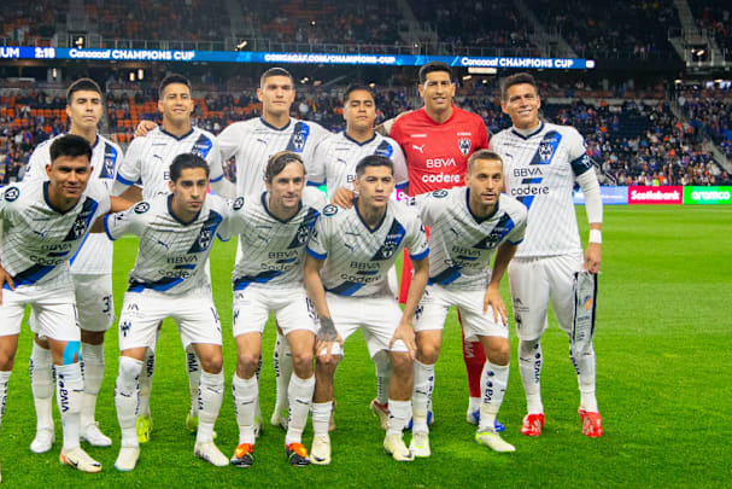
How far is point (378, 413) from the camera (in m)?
5.539
